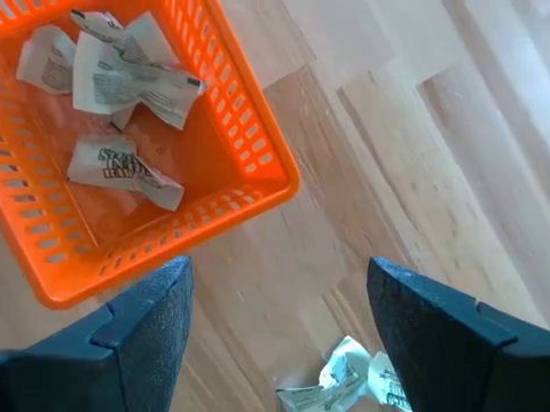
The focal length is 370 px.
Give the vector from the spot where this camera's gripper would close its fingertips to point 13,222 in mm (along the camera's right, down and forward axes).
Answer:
(-103, -13, 25)

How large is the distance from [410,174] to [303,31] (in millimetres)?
107

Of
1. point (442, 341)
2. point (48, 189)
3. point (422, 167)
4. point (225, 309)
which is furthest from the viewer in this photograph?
point (422, 167)

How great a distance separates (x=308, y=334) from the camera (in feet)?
0.710

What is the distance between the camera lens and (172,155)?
7.85 inches

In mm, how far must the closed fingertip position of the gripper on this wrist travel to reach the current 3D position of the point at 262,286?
106

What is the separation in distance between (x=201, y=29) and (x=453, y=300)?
0.499 feet

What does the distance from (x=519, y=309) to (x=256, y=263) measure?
17.3 cm

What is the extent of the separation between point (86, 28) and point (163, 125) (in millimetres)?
59

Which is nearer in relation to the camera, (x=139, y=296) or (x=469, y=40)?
(x=139, y=296)

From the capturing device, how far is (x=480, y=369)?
2.54 inches

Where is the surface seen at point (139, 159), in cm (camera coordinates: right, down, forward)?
(-7.1, -2.4, 19.0)

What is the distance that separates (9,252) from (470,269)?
266 mm

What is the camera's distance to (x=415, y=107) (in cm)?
23.4

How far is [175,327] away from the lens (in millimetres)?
87

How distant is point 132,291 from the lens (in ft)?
0.263

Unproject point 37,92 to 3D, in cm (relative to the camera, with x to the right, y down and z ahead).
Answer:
(-12.4, -5.9, 18.5)

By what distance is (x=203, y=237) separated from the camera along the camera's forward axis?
149 millimetres

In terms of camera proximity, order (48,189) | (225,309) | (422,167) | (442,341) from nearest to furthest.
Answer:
(442,341) → (48,189) → (225,309) → (422,167)

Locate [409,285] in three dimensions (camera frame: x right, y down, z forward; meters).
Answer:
(0.030, 0.018, 0.086)

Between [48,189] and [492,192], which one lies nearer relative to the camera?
[48,189]

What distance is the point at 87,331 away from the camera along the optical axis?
62mm

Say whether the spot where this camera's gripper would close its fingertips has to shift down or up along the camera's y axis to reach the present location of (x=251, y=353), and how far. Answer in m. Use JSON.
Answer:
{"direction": "down", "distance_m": 0.064}

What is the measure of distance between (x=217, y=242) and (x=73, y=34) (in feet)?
0.441

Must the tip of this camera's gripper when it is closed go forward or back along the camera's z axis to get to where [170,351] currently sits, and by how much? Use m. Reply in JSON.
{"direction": "back", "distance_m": 0.027}

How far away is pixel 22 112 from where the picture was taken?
18.1 centimetres

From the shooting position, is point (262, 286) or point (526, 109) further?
point (526, 109)
